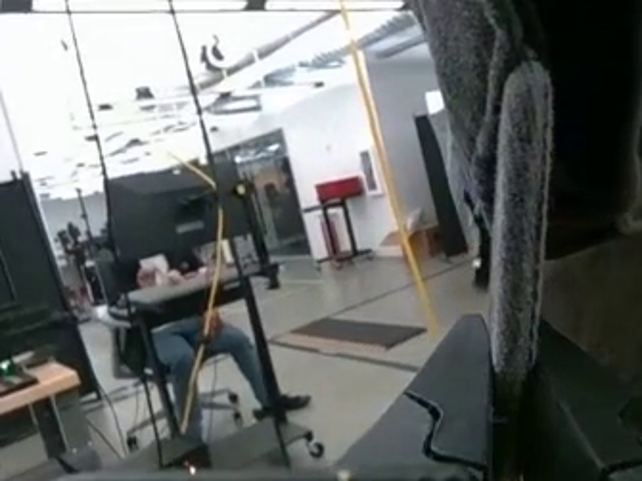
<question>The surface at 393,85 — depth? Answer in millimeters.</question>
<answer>I'd estimate 5465mm.</answer>
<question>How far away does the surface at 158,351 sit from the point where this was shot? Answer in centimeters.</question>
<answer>The depth is 310.6cm.</answer>
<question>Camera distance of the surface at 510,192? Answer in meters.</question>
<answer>Estimated at 0.073m.</answer>
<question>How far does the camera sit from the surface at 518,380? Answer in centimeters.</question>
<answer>It's 8.1cm away.</answer>
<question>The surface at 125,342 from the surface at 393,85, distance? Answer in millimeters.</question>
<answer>Roughly 3384mm in a straight line.</answer>
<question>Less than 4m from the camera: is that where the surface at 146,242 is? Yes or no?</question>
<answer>yes</answer>
